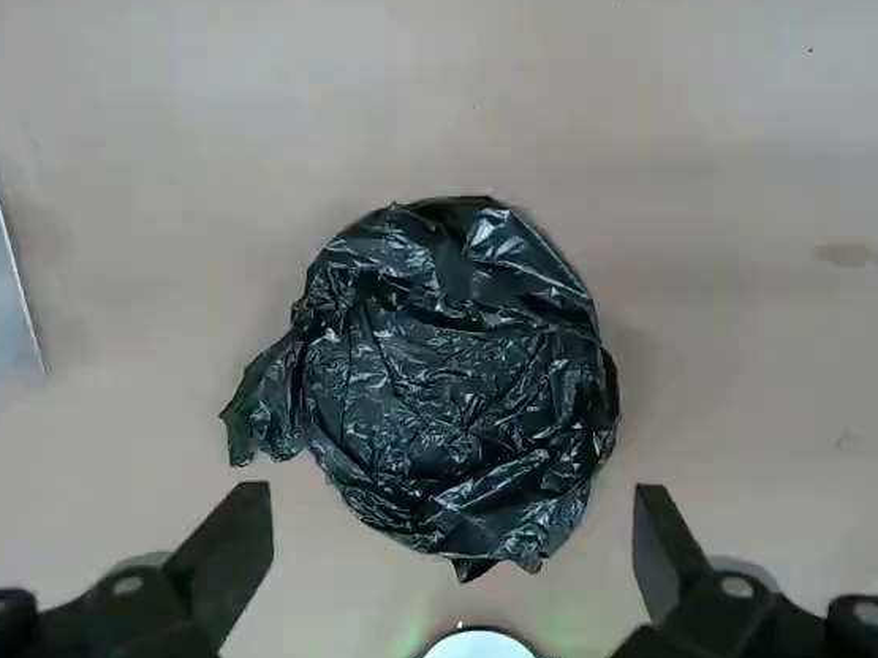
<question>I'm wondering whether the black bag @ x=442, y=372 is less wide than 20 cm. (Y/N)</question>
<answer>N</answer>
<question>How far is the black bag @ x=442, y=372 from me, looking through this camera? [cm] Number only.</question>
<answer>62.1</answer>
